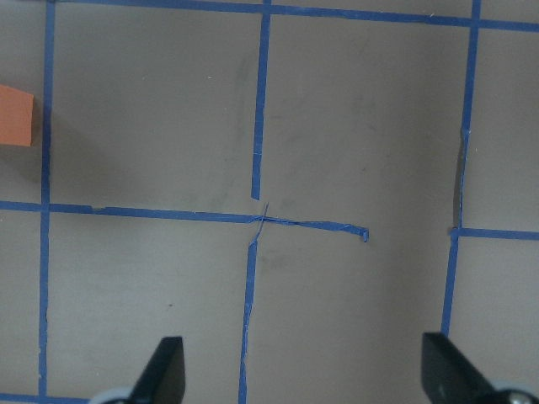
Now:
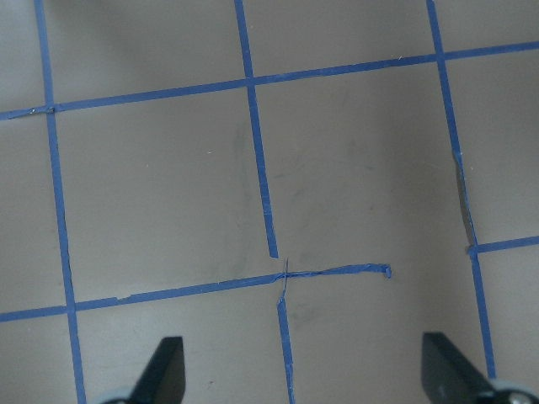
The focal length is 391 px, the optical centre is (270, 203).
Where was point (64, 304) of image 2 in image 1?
[39, 202]
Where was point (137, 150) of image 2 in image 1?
[135, 59]
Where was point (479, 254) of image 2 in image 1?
[461, 237]
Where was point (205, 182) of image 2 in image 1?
[200, 108]
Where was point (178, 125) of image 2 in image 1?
[183, 42]
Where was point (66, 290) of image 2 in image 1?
[42, 189]
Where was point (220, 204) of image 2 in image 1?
[210, 134]
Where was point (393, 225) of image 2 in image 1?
[382, 191]
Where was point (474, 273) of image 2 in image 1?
[450, 255]
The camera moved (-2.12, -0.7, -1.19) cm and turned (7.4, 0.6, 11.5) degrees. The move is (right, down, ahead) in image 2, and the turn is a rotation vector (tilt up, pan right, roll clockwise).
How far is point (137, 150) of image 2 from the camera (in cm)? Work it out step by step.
In image 1: (135, 59)
Lens distortion: small
With the camera's turn undone = (135, 59) rotated by (-7.4, -0.6, -11.5) degrees = (115, 142)
Shift in x = 115 - 137 = -22 px
Pixels from centre = 115 - 270 = -155 px
Depth = (focal length * move right - pixels from centre * move ahead) / shift = (391 * (-2.12) - (-155) * (-1.19)) / (-22) = (-828.92 - 184.45) / (-22) = -1013.37 / (-22) = 46.1 cm
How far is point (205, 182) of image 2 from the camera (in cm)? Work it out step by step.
In image 1: (200, 108)
Lens distortion: small
With the camera's turn undone = (200, 108) rotated by (-7.4, -0.6, -11.5) degrees = (185, 175)
Shift in x = 185 - 205 = -20 px
Pixels from centre = 185 - 270 = -85 px
Depth = (focal length * move right - pixels from centre * move ahead) / shift = (391 * (-2.12) - (-85) * (-1.19)) / (-20) = (-828.92 - 101.15) / (-20) = -930.07 / (-20) = 46.5 cm
